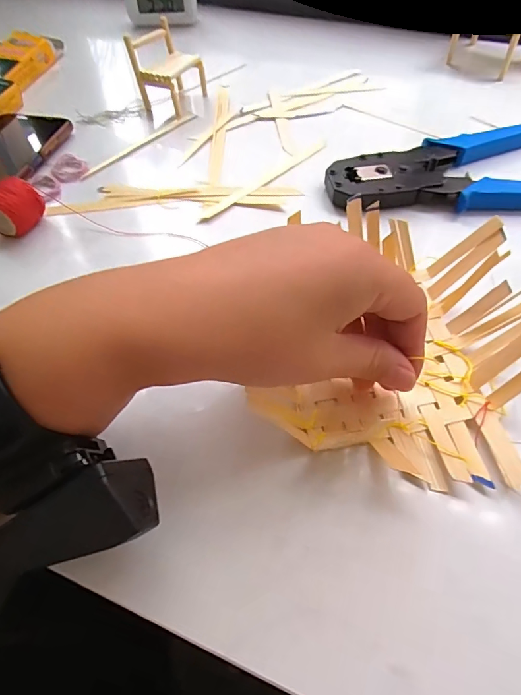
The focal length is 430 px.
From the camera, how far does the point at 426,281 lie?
10.97 inches

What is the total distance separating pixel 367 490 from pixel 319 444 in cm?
3.2

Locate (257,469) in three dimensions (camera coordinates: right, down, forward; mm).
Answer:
(-2, 62, 219)

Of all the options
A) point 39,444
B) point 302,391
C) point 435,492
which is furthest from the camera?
point 302,391

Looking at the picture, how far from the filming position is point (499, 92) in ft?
1.39

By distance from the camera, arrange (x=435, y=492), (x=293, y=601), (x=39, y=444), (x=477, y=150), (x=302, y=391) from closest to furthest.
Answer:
(x=39, y=444) < (x=293, y=601) < (x=435, y=492) < (x=302, y=391) < (x=477, y=150)

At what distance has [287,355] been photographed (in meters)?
0.17

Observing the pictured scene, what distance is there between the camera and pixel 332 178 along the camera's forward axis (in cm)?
33.2

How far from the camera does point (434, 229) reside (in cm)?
31.9

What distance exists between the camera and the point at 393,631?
17.8cm

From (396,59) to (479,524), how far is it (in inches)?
19.72

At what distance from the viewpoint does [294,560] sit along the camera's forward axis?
196mm

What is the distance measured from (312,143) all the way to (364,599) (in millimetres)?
352

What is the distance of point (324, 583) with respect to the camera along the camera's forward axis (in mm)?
190

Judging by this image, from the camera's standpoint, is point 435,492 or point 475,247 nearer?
point 435,492

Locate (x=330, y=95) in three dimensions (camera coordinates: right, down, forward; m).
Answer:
(0.070, -0.252, 0.431)

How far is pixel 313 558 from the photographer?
0.20 metres

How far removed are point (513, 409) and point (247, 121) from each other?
1.107 ft

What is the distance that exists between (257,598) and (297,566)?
2.2cm

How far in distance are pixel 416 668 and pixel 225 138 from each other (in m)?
0.40

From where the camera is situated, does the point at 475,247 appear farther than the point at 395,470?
Yes

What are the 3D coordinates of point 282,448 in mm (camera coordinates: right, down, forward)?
(11, 52, 223)

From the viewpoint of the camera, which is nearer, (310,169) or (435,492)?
(435,492)
